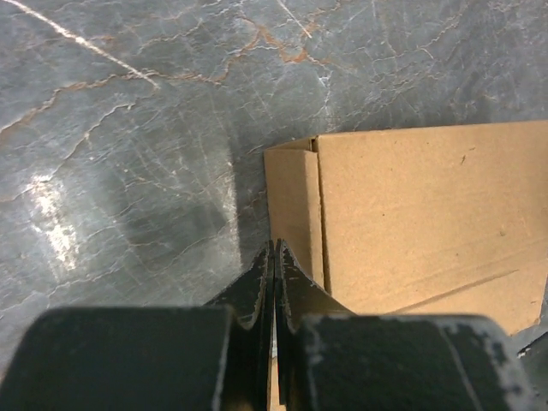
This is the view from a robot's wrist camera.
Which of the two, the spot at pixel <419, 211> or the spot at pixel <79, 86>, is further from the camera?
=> spot at pixel <419, 211>
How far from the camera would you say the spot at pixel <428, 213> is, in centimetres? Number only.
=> 17.0
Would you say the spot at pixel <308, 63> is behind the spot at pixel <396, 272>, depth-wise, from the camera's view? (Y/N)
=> Y
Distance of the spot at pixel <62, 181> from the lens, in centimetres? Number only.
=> 14.7
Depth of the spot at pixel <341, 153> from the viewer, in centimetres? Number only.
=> 14.5
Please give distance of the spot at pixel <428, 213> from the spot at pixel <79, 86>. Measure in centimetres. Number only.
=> 17.4
